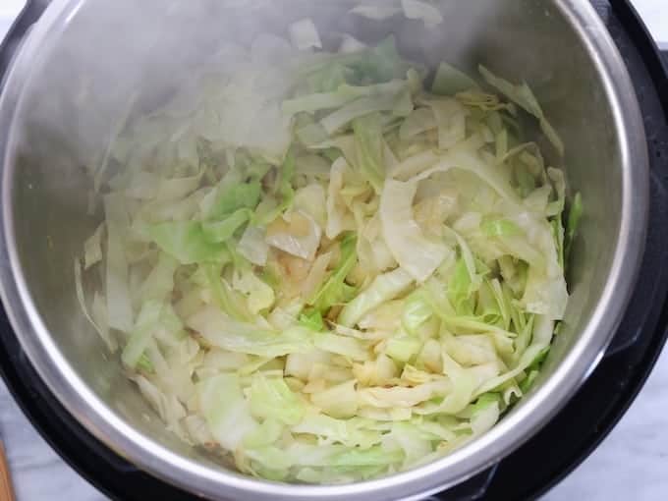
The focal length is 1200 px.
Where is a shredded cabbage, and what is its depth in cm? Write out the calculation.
Location: (330, 255)
Edges: (79, 299), (582, 212)
Size in pixels = √((582 - 79)² + (299 - 212)²) = 510 px
True size ≈ 21.5 cm
Depth = focal length · true size / size in pixels = 1200 · 21.5 / 510 = 50.6 cm
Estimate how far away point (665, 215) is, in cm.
43.9
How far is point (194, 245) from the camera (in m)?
0.51
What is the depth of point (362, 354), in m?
0.50
